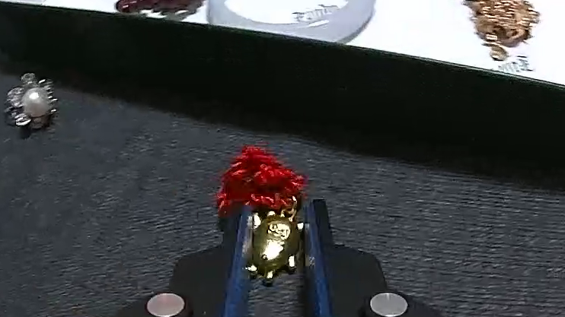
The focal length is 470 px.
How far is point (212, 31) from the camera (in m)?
0.133
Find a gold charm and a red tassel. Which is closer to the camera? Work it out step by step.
Gold charm: at (505, 19), depth ~ 16.4 cm
Red tassel: at (260, 180), depth ~ 13.3 cm
Compare the depths: 13.3 < 16.4
Closer to the camera: red tassel
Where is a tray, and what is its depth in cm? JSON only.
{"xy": [416, 74], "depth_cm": 11.9}
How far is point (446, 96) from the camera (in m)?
0.122
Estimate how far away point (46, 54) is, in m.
0.179
